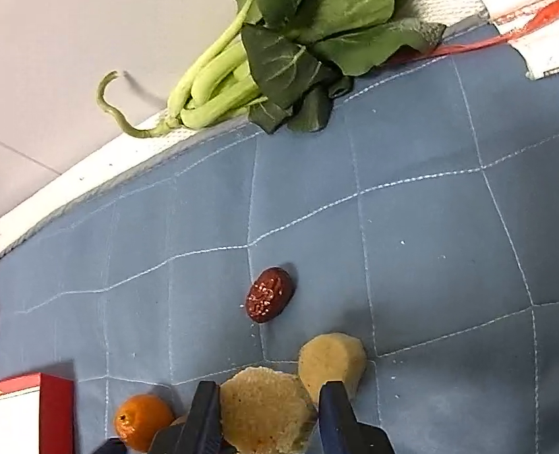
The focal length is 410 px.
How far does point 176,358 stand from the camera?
21.5 cm

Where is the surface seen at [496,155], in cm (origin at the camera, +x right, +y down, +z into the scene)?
(9.3, -3.4, 15.7)

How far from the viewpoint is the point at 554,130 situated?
5.70 inches

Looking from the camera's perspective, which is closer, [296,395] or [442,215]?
[296,395]

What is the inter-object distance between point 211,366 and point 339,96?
0.533 feet

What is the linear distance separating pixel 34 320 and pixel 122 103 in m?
0.208

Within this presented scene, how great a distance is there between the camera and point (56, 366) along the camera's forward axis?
27.6 cm

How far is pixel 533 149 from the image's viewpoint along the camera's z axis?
0.148 metres

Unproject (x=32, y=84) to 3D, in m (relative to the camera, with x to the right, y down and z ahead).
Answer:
(-0.199, -0.125, 0.277)

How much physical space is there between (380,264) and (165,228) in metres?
0.149

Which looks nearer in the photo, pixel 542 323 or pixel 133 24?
pixel 542 323

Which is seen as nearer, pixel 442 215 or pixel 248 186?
pixel 442 215

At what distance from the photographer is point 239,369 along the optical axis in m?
0.191

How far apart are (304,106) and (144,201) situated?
13.6 centimetres

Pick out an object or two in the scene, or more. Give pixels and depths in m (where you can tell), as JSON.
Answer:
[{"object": "pale yellow fruit chunk", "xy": [265, 413], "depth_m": 0.106}, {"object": "red string", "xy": [553, 8]}]

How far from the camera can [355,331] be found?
0.166 meters

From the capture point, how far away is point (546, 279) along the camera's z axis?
0.422 ft

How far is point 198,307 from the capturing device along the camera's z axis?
220 millimetres
